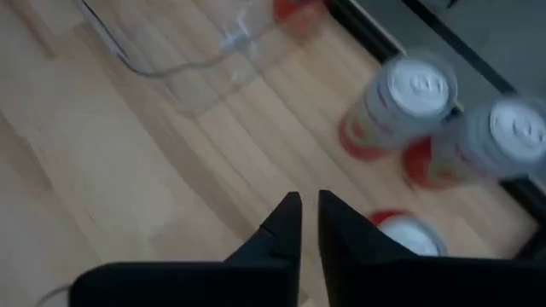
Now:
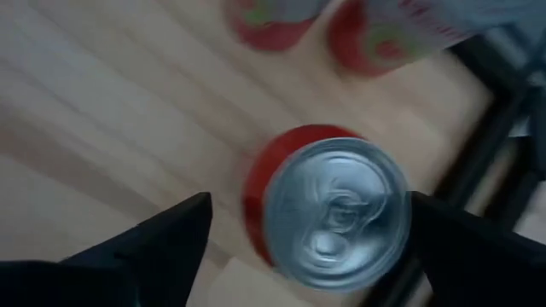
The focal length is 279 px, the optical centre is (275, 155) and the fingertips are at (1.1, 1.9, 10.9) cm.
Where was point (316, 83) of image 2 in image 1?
[391, 187]
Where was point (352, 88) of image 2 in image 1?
[419, 195]
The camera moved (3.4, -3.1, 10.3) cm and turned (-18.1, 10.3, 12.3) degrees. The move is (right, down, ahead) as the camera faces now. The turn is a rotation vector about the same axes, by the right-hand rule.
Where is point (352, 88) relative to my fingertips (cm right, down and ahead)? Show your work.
Same point in image 1: (419, 195)
Lens distortion: small
With the camera's turn undone = (419, 195) rotated by (18.1, -10.3, -12.3) degrees = (358, 82)
Disparity in x = 358 − 352 = 6 px, too small to triangulate
Depth ≈ 22.7 cm
Right of the camera = (x − centre x) × depth / focal length = (352 − 275) × 22.7 / 279 = 6.3 cm
Down from the camera = (y − centre y) × depth / focal length = (88 − 155) × 22.7 / 279 = -5.5 cm
Offset = (right, down, depth) − fingertips = (6.3, -5.5, 22.7) − (1.1, 1.9, 10.9) = (5.2, -7.4, 11.8) cm
Between the fingers? no
